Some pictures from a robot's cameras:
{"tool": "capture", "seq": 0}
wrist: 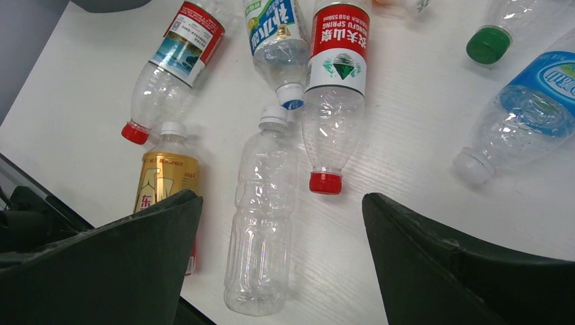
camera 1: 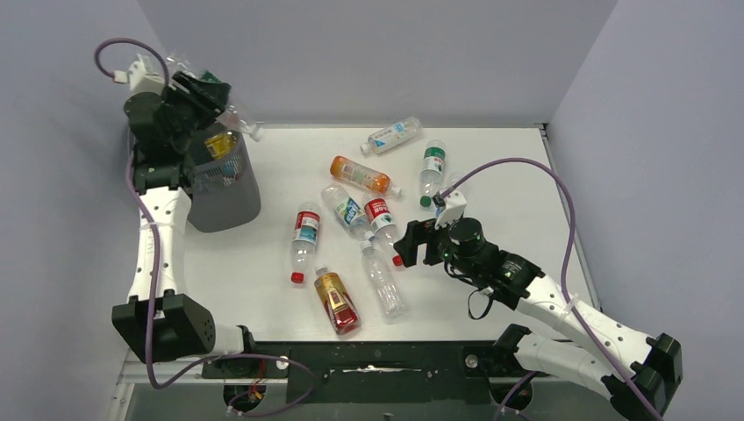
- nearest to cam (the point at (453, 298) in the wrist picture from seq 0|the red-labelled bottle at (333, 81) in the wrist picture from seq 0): The point at (453, 298) in the wrist picture from seq 0
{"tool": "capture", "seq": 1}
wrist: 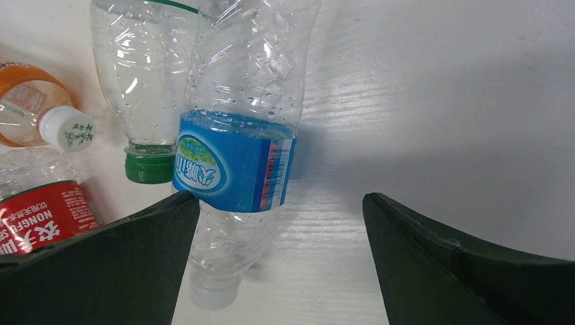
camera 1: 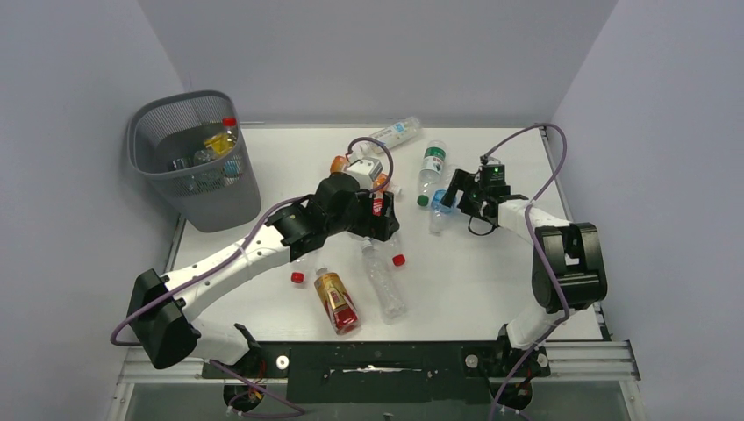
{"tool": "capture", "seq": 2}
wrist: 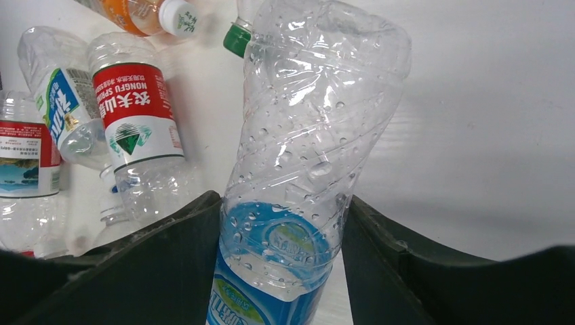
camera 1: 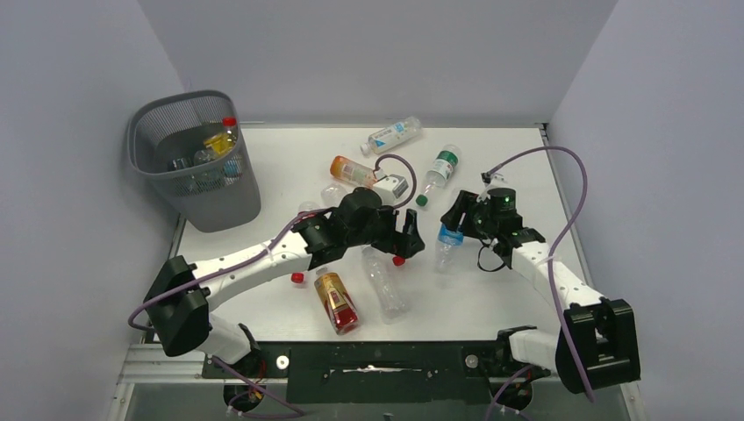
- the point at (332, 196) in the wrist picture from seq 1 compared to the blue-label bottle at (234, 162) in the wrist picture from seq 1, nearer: The blue-label bottle at (234, 162) in the wrist picture from seq 1
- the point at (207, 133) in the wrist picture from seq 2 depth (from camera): 0.287m
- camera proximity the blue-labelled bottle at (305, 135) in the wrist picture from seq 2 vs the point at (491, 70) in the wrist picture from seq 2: The blue-labelled bottle at (305, 135) in the wrist picture from seq 2
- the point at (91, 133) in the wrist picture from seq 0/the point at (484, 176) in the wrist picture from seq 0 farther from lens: The point at (91, 133) in the wrist picture from seq 0
